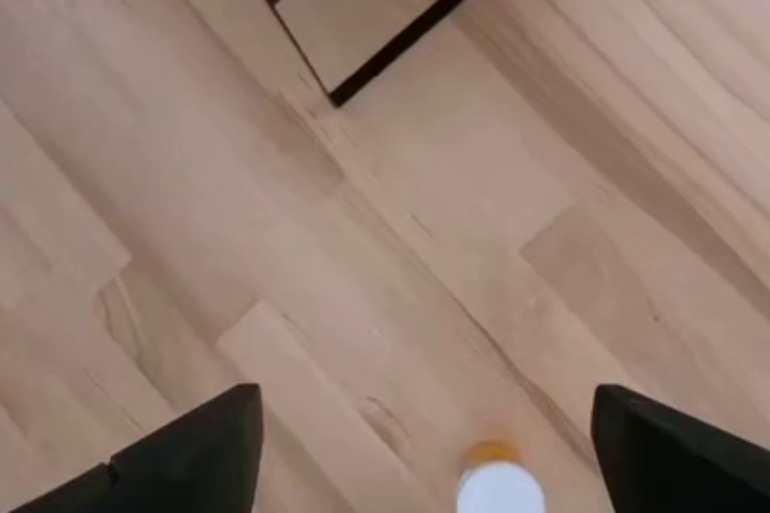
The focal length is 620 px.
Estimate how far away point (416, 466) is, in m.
0.39
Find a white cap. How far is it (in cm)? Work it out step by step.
Position in the image: (502, 504)
Opposite edges: (458, 507), (544, 507)
Apparent span = 544 - 458 = 86 px
True span ≈ 4.3 cm
Depth = focal length * true span / apparent span = 620 * 4.3 / 86 = 31.0 cm
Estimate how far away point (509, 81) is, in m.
0.38
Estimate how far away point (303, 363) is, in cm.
39.4
